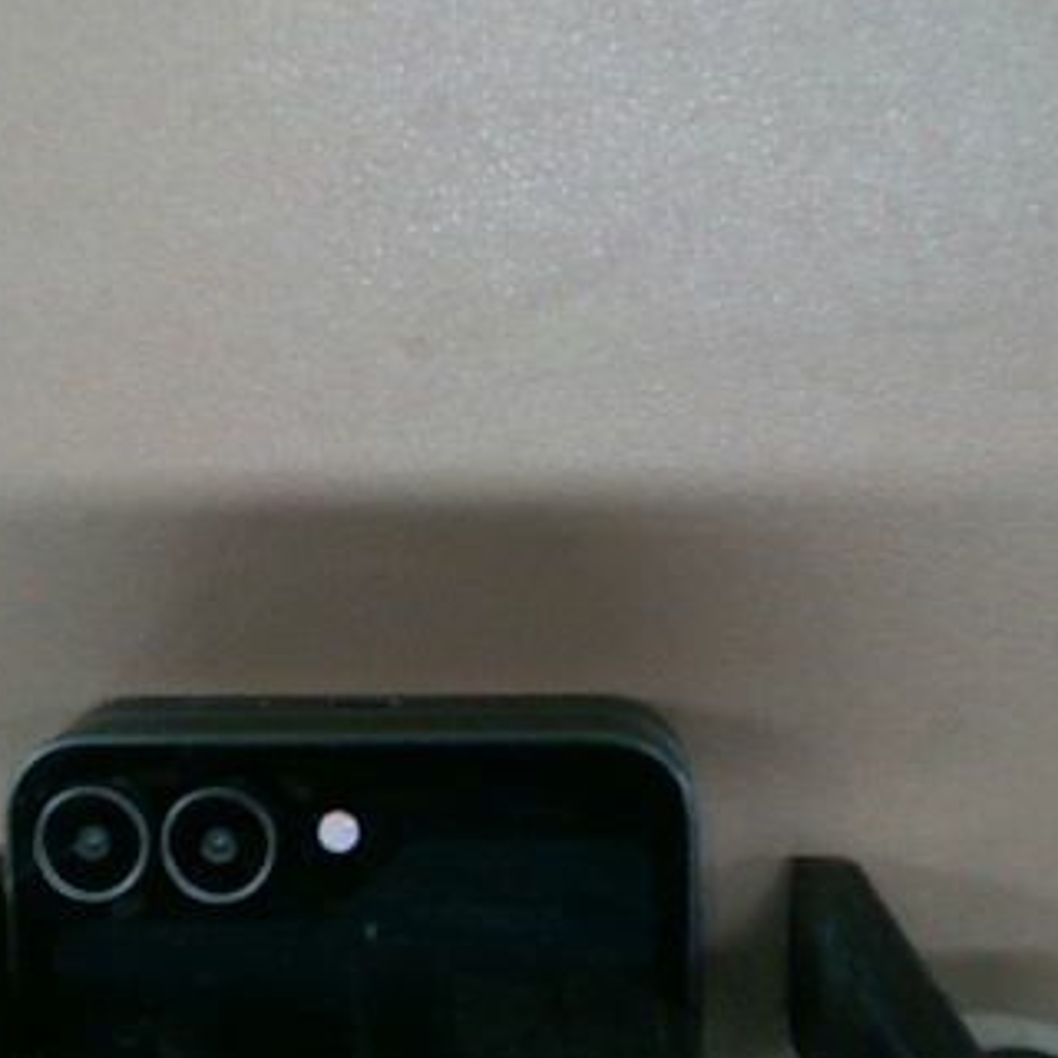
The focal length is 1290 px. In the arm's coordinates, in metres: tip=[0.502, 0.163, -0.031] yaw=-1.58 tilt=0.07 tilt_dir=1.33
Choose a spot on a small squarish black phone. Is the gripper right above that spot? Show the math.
Small squarish black phone: pixel (355, 937)
Going straight down, the gripper lands at: (412, 889)
Error right in the image ≈ 0.000 m
Error up in the image ≈ 0.013 m, ignoring height (the point only appears below the landing spot because of the viewpoint)
Image right, in the arm's axes = (cos(yaw), sin(yaw)) = (cos(-1.58), sin(-1.58)) = (-0.009, -1.000)
Image up, in the arm's axes = (-sin(yaw), cos(yaw)) = (1.000, -0.009)
Move = error right × image right + error up × image up = 0.000 × (-0.009, -1.000) + 0.013 × (1.000, -0.009) = (0.013, 0.000) m
New position = tip + move = (0.502, 0.163) + (0.013, 0.000) = (0.515, 0.163) m
Length of the move = √(0.013² + 0.000²) = 0.013 m
Lined up (within 0.02 m)? 0.013 < 0.02, so yes
